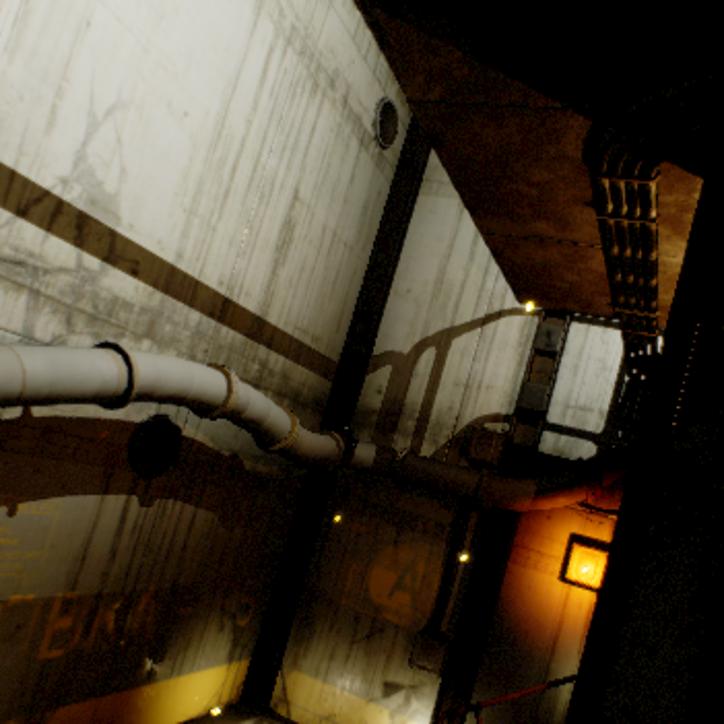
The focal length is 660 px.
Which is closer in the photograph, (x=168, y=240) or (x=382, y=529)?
(x=168, y=240)

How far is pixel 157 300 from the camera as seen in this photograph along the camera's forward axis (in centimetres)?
825

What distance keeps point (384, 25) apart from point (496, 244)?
9.60 feet

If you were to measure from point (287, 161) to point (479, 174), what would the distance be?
5.15m

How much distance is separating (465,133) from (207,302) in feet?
16.4

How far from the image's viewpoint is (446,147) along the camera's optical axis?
5.16m

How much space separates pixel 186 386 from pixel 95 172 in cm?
235

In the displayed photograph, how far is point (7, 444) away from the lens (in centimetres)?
684

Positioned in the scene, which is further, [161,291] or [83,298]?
[161,291]

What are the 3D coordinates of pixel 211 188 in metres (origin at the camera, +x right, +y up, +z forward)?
(-1.82, 2.10, 8.73)

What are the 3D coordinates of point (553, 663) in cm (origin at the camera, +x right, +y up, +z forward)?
(296, -464, 946)

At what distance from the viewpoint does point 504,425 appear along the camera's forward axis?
1081 cm

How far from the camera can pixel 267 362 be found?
1032cm

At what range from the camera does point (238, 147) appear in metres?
9.03

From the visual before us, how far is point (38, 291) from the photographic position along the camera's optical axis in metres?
6.91

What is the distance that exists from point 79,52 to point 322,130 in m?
4.25

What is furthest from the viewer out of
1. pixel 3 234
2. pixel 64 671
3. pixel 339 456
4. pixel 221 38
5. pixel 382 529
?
pixel 382 529

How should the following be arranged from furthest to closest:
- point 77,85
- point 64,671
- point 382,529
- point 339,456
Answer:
point 382,529 → point 339,456 → point 64,671 → point 77,85

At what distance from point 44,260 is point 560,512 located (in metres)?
7.73

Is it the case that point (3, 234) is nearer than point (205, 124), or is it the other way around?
point (3, 234)

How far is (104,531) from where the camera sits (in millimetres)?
8064

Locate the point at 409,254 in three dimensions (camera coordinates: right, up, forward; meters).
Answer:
(0.94, 1.92, 12.46)

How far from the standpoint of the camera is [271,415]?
8499 millimetres
